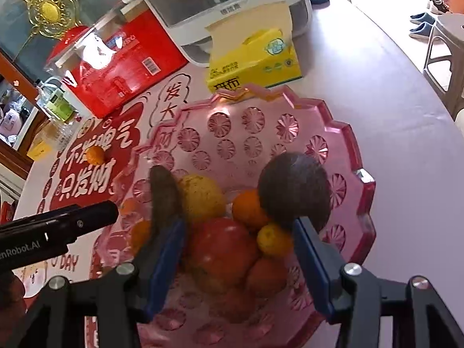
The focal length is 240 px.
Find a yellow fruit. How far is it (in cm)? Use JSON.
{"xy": [275, 242], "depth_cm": 18.5}
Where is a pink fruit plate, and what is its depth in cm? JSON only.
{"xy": [224, 137], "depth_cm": 28.8}
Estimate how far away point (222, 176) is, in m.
0.289
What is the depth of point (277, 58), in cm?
30.7
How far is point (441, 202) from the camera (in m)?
0.172
